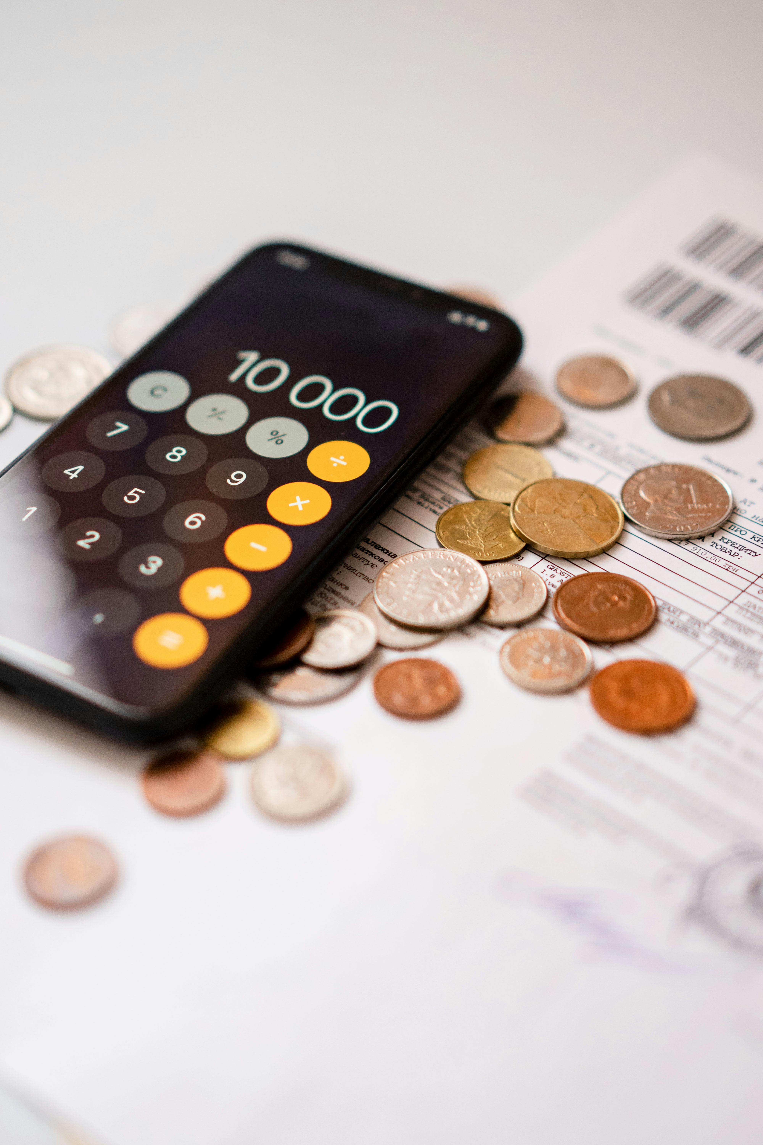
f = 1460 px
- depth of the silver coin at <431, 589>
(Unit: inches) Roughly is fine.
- Close to 11 in.
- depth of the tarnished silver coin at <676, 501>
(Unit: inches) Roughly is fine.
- Close to 12 in.
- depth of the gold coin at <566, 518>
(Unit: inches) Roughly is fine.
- Close to 12 in.
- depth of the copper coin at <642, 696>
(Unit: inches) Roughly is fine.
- Close to 11 in.
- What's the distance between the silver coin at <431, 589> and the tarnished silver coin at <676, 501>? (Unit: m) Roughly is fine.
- Best guess: 0.06 m.
